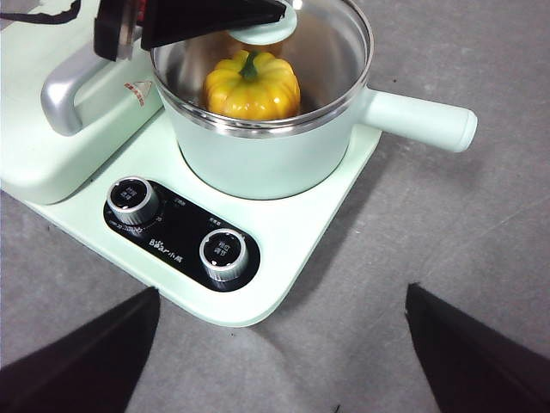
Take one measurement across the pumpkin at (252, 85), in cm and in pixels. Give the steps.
Physical size ≈ 7.7 cm
Edges: (204, 85), (298, 85)
Size in pixels = 298 - 204 = 94 px
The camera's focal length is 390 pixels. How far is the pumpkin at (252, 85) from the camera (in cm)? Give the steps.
Distance = focal length × physical size / size in pixels = 390 × 7.7 / 94 = 31.9 cm
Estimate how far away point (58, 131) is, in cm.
29.7
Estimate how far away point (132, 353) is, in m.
0.105
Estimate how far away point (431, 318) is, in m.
0.102
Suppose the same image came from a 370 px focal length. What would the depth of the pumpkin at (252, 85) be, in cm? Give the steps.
Distance = focal length × physical size / size in pixels = 370 × 7.7 / 94 = 30.3 cm
